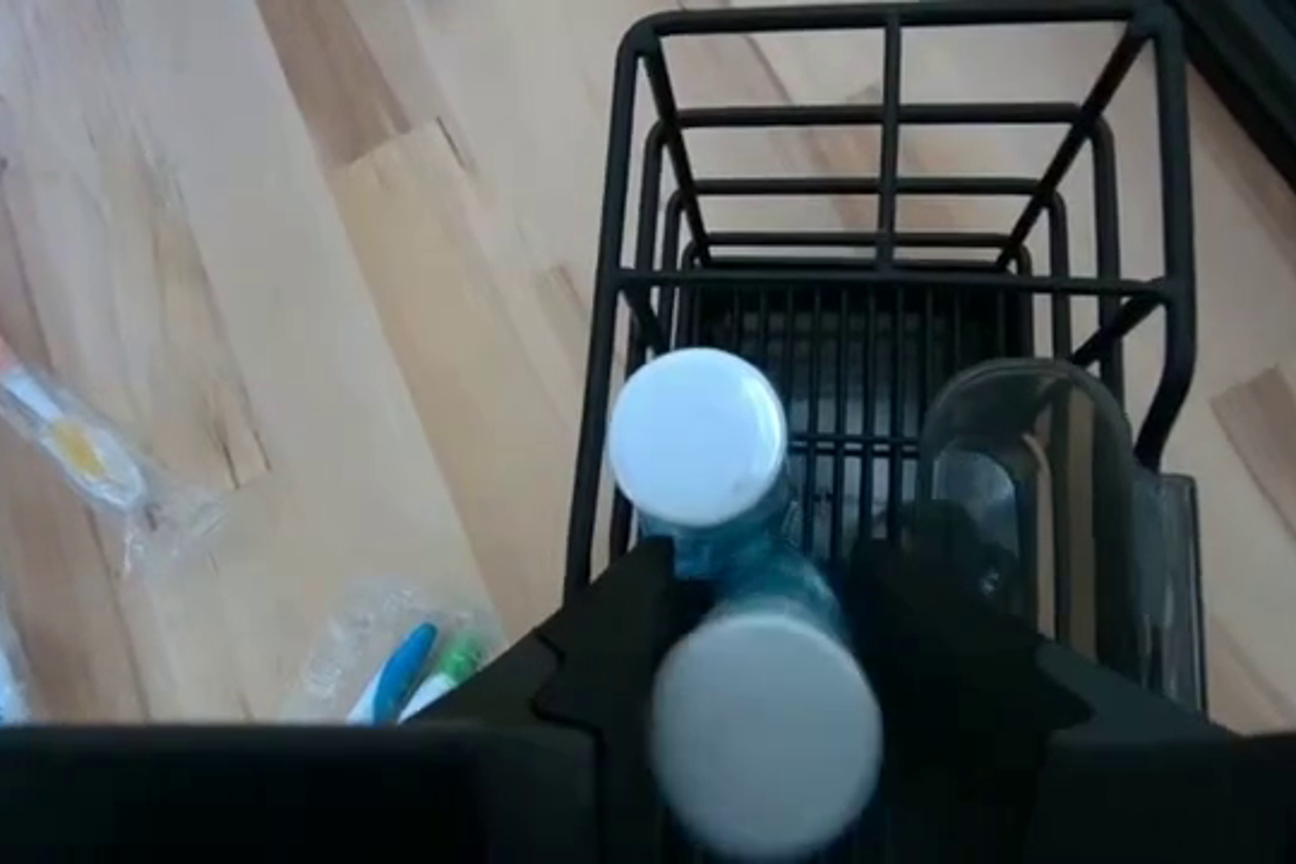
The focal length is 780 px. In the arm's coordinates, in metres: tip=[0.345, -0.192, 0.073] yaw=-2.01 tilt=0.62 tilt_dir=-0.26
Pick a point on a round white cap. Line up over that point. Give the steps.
Round white cap: at (699, 445)
Going straight down, the gripper lands at: (766, 566)
Offset right in the image: about -0.007 m
Offset up in the image: about 0.012 m
Image right, in the arm's axes = (cos(yaw), sin(yaw)) = (cos(-2.01), sin(-2.01)) = (-0.425, -0.905)
Image up, in the arm's axes = (-sin(yaw), cos(yaw)) = (0.905, -0.425)
Move = offset right * image right + offset up * image up = -0.007 * (-0.425, -0.905) + 0.012 * (0.905, -0.425) = (0.014, 0.001) m
Target = tip + move = (0.345, -0.192) + (0.014, 0.001) = (0.359, -0.191) m
Distance to move = sqrt(0.014^2 + 0.001^2) = 0.014 m
Already lined up (within 0.02 m)? 0.014 < 0.02, so yes
